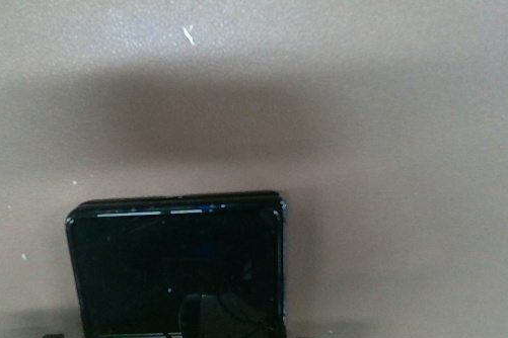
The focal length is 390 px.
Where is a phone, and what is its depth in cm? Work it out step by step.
Location: (179, 275)
Edge pixels: (82, 318), (284, 318)
Span in the image = 284 − 82 = 202 px
True span ≈ 7.0 cm
Depth = focal length × true span / span in the image = 390 × 7.0 / 202 = 13.5 cm
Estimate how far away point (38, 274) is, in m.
0.140
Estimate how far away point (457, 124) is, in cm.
12.3
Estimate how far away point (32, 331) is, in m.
0.147
